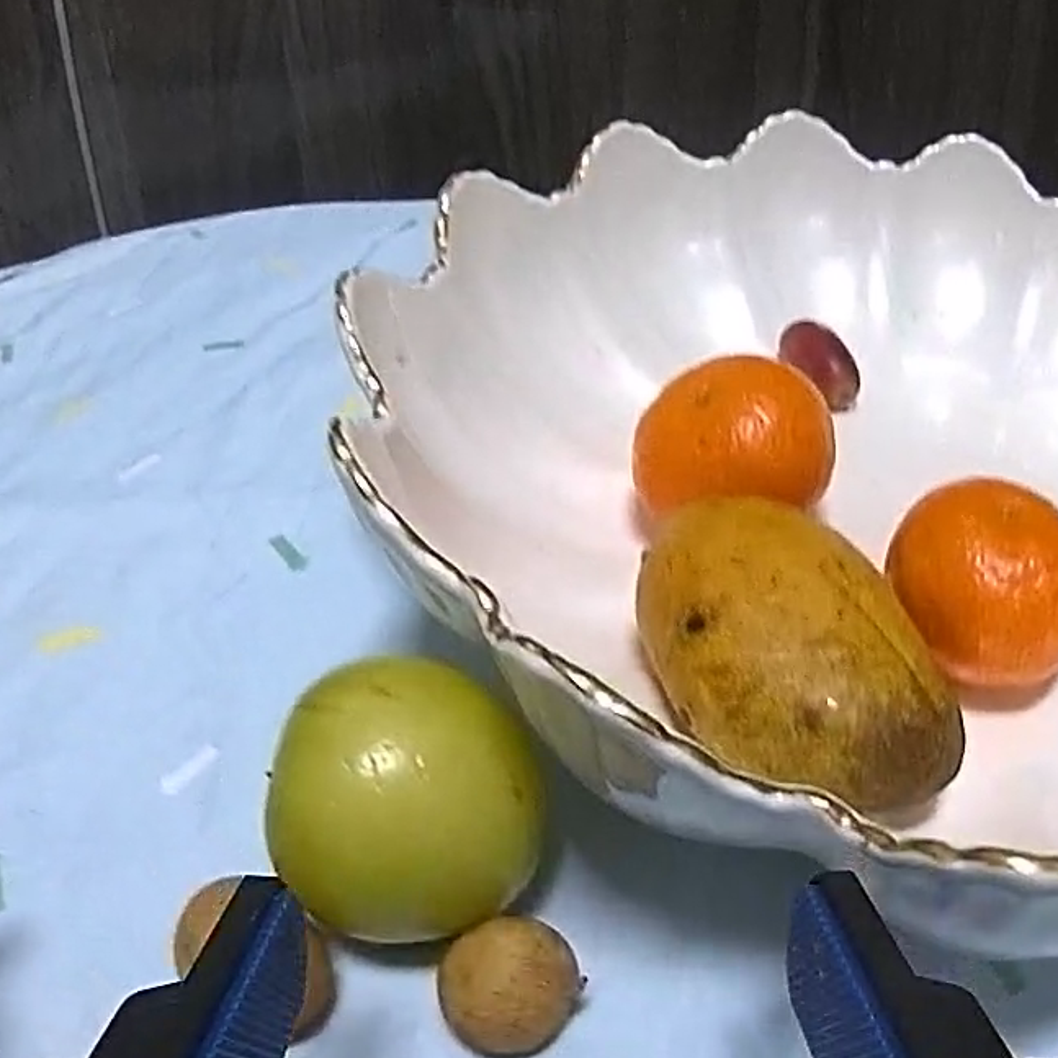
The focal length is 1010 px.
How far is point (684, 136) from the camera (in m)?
0.568
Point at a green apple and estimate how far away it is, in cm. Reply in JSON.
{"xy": [401, 792], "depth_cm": 15.0}
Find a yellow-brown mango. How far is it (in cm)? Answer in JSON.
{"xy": [790, 646], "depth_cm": 16.5}
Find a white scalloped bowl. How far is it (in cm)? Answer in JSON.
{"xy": [1021, 268], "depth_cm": 28.9}
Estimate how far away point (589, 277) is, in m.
0.274
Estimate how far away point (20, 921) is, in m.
0.172
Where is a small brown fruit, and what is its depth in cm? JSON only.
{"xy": [507, 981], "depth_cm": 14.9}
